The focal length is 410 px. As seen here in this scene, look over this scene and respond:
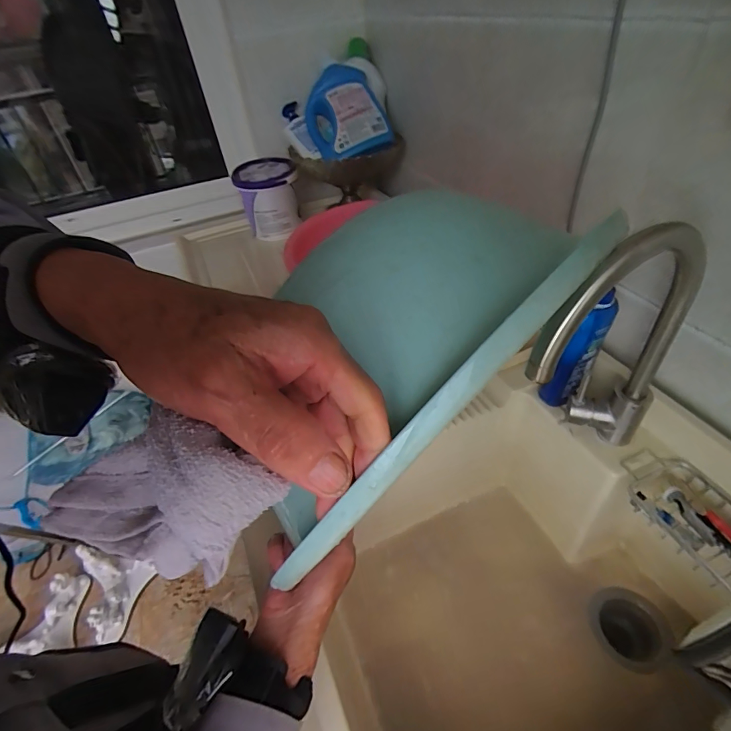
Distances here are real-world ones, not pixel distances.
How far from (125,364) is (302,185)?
96.2cm

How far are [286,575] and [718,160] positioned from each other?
1.823 ft

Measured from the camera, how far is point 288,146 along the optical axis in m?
1.02

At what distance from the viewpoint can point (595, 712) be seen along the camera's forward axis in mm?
528

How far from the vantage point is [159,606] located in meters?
1.26

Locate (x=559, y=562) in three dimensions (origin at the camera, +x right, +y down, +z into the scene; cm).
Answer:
(30.9, 31.4, 66.0)

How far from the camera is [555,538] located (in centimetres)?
69.1

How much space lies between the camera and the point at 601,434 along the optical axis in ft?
1.86

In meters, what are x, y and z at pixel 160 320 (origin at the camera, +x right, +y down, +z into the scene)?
(-0.079, -0.017, 0.160)

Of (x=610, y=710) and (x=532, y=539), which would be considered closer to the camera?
(x=610, y=710)

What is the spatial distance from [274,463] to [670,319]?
0.47 meters

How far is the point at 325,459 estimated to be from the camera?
156 millimetres

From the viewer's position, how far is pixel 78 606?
4.133 feet

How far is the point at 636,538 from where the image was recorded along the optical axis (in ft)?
2.27

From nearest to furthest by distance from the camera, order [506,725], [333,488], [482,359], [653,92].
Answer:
1. [333,488]
2. [482,359]
3. [653,92]
4. [506,725]

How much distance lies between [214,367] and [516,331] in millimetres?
125

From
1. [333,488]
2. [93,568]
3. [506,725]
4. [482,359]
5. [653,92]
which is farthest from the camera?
[93,568]

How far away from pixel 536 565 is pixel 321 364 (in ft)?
2.14

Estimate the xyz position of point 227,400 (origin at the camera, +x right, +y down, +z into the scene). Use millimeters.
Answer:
(-49, 12, 146)

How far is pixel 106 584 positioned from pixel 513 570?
1.25 m

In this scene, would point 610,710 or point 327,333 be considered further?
point 610,710

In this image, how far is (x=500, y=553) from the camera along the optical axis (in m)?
0.67

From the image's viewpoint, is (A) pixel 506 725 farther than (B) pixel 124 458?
Yes
